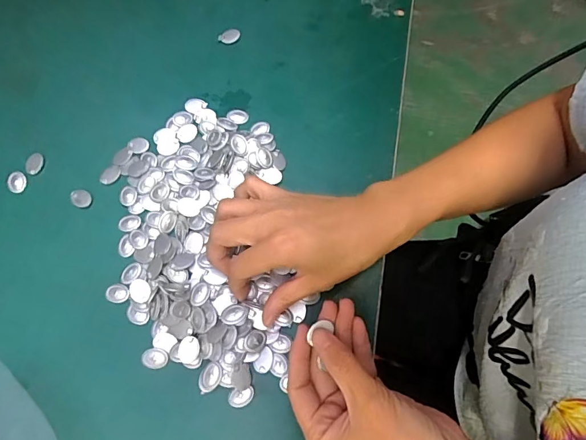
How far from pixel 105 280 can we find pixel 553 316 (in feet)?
1.01

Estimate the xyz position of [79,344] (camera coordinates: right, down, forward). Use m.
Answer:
(-0.162, 0.094, 0.313)

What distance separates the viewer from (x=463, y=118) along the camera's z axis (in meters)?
1.28

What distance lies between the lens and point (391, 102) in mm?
395

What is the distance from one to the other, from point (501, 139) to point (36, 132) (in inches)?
15.64

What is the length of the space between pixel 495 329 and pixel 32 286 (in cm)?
34.4

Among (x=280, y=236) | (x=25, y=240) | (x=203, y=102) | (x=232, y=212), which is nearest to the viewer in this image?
(x=280, y=236)

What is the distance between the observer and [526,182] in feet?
1.08

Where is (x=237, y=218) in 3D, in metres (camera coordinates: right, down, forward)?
(-0.038, -0.001, 0.285)

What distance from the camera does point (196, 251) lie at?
33.4cm

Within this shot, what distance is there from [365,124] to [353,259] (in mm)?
162

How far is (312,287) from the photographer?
291 mm

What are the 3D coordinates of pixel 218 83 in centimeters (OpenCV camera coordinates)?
(-7.3, -13.2, 40.0)

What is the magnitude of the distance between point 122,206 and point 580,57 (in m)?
1.49

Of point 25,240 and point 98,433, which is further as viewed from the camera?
point 25,240

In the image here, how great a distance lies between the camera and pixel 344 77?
405mm

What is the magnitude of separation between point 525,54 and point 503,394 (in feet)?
4.84

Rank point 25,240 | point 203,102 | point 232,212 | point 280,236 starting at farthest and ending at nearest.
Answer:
point 203,102, point 25,240, point 232,212, point 280,236

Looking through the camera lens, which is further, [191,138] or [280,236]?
[191,138]

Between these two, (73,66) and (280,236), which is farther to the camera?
(73,66)

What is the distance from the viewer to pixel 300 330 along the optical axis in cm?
27.4

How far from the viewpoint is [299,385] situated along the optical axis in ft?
0.87

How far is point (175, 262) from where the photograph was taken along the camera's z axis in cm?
32.6
